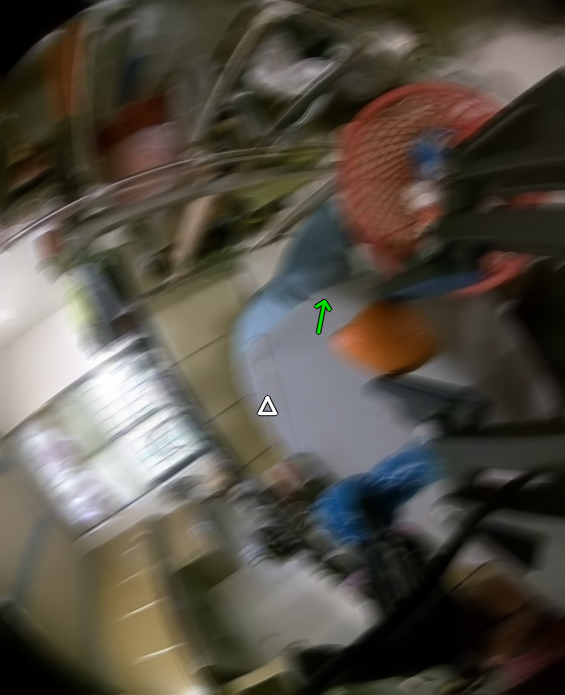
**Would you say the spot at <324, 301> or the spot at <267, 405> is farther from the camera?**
spot at <267, 405>

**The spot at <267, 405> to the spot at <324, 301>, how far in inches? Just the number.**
20.5

